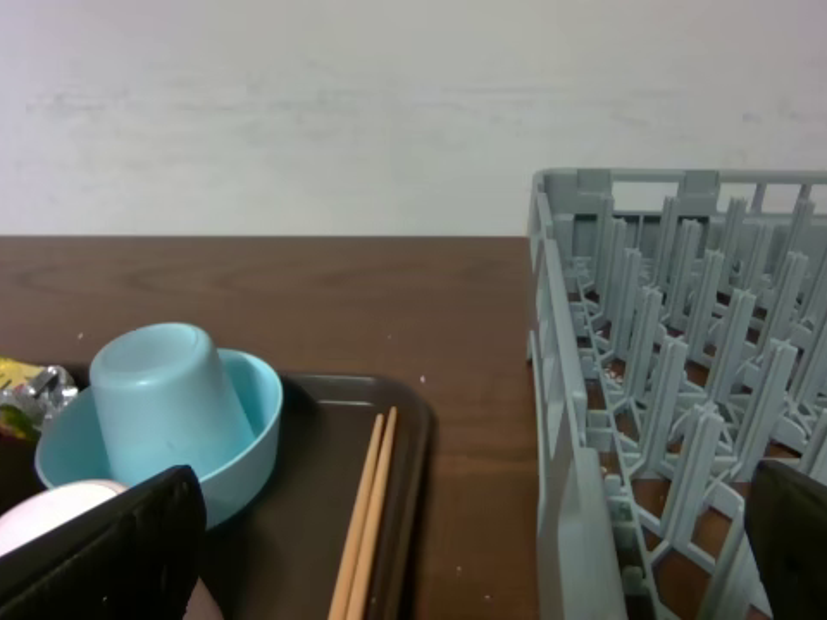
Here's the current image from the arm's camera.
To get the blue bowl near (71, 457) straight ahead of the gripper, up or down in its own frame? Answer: down
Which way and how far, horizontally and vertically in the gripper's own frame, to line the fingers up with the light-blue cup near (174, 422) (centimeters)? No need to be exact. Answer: 14 to the left and 9 down
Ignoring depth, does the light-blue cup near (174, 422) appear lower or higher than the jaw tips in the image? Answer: higher
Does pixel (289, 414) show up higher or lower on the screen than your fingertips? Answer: higher
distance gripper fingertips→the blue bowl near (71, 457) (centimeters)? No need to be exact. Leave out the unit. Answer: 28
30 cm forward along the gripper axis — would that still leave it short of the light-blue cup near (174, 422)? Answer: no
